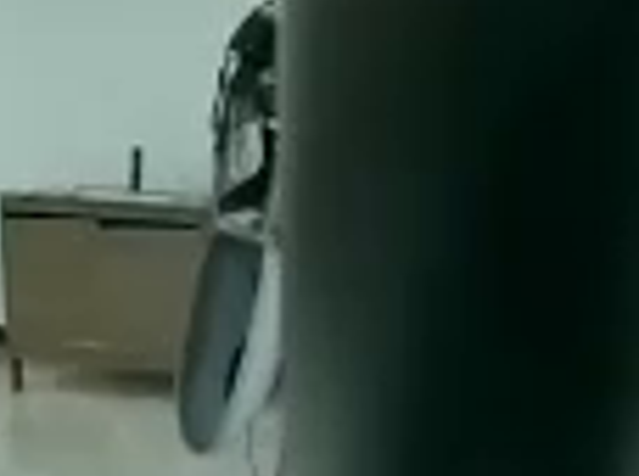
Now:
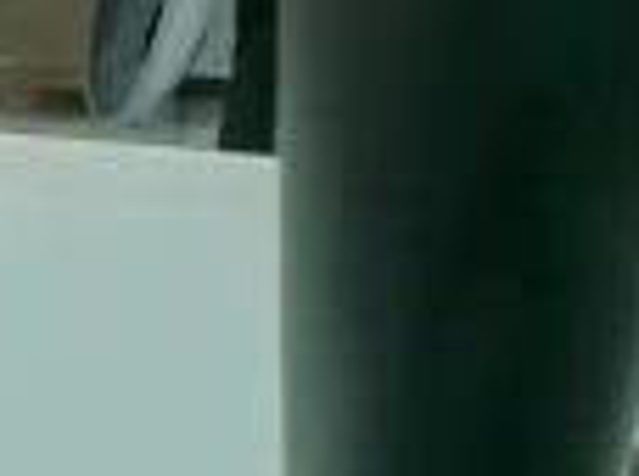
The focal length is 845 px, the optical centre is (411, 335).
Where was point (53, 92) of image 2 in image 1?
[134, 374]
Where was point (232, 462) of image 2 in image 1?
out of view
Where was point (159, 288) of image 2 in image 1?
out of view
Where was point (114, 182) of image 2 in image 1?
out of view
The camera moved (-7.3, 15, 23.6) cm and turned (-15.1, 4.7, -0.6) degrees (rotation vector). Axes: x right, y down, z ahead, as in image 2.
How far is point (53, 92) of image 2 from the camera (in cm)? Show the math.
Same point in image 1: (134, 374)
Lens distortion: too large to triangulate
Estimated depth ≈ 261.9 cm
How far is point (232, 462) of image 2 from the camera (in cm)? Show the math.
Same point in image 1: out of view, so can't triangulate
Estimated depth ≈ 78.8 cm
